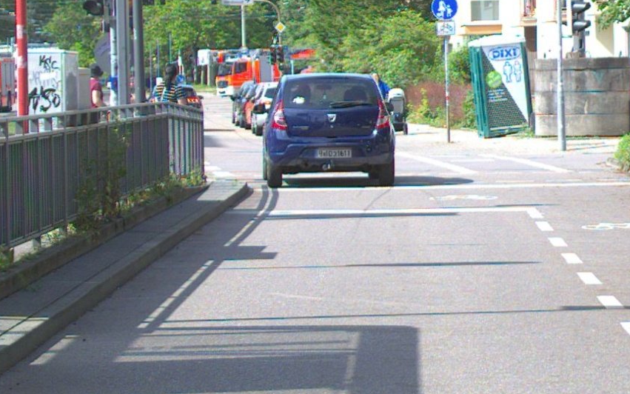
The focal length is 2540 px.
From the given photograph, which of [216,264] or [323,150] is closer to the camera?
[216,264]

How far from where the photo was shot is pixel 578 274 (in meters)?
19.4

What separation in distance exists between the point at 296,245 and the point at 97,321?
6.84 m

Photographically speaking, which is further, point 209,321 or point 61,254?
point 61,254

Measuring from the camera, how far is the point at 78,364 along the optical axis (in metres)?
13.4

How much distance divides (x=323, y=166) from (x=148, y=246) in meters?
12.5

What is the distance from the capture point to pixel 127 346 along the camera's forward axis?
1436 centimetres

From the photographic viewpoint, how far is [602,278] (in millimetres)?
19019

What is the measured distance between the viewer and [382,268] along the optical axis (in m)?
19.8

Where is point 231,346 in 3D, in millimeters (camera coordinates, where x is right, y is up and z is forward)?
(-470, -836, 14336)

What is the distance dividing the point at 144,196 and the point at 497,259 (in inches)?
146

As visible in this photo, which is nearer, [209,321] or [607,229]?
[209,321]

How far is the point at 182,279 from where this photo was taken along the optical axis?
18.8 metres

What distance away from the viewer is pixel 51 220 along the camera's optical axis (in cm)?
1799

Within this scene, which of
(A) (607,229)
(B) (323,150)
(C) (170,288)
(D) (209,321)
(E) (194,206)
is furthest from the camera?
(B) (323,150)

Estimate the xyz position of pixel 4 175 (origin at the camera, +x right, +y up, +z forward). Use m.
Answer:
(-1.94, 0.14, 16.01)

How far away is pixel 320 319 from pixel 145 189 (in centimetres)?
788

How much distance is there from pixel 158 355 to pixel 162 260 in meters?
5.71

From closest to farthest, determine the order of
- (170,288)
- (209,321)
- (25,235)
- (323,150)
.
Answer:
1. (209,321)
2. (25,235)
3. (170,288)
4. (323,150)

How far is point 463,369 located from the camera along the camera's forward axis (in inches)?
519

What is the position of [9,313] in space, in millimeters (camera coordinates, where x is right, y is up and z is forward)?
(-1765, -669, 14850)

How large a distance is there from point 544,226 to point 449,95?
52777 mm

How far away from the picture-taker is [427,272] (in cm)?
1948
